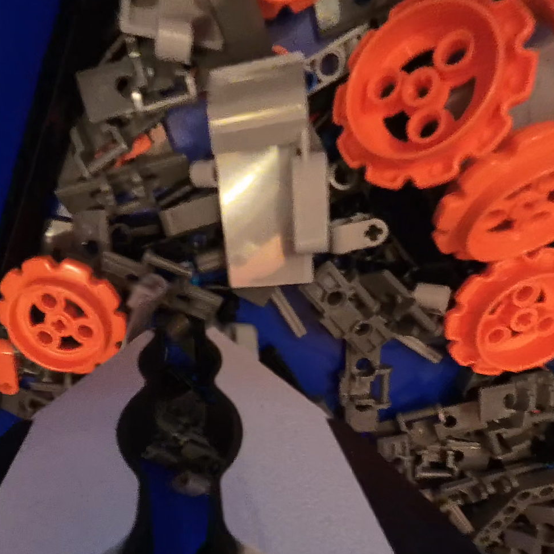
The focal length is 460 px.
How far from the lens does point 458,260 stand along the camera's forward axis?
0.152 m

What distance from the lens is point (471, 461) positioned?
185 mm

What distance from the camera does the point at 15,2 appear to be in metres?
0.096

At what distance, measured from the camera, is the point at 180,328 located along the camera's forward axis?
14.2 cm

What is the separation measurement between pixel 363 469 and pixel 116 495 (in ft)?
0.145

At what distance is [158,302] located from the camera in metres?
0.138

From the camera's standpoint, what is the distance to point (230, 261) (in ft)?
0.441

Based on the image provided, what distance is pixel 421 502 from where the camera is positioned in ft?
0.250

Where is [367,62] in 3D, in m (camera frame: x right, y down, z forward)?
(0.018, -0.045, 0.123)

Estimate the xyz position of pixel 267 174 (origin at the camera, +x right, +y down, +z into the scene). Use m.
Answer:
(-0.004, -0.024, 0.126)

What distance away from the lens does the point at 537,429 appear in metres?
0.180

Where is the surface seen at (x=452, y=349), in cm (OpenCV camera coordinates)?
(5.2, 2.5, 15.5)

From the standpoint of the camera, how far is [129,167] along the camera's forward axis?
0.127m
